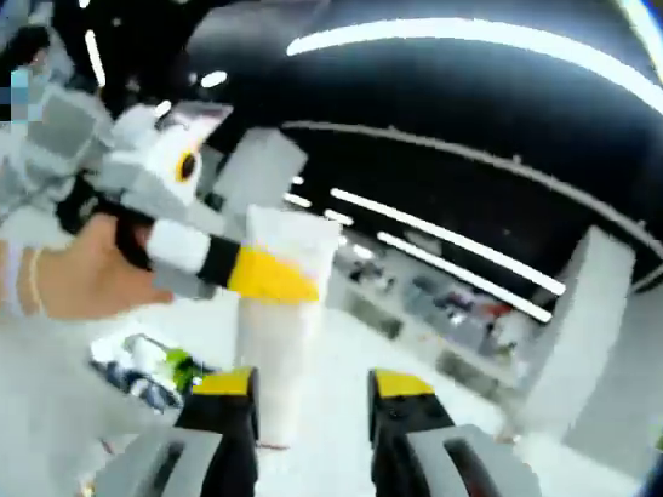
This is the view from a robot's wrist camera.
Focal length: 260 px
Find out if the spot at pixel column 201, row 370 is farther than 4 inches from the camera
Options: Yes | No
Answer: Yes
Need depth of the spot at pixel column 411, row 95 from the camera.
Options: 59.9 inches | 93.4 inches
Answer: 93.4 inches
how far the spot at pixel column 252, row 196 from the spot at pixel column 135, row 189
Options: 178.6 inches | 452.5 inches | 284.3 inches
Answer: 178.6 inches
How much greater is the camera distance to the spot at pixel column 252, row 196 than to the spot at pixel column 372, row 70?
Options: 12.3 inches | 43.2 inches | 80.9 inches | 23.1 inches
Answer: 80.9 inches
Where along the depth axis is the spot at pixel column 135, row 189, counting from the camera?
Options: 1.1 inches | 2.4 inches | 5.1 inches
Answer: 5.1 inches
In this picture, how far from the camera is the spot at pixel column 167, row 422?
Options: 10.9 inches | 6.0 inches
Answer: 6.0 inches
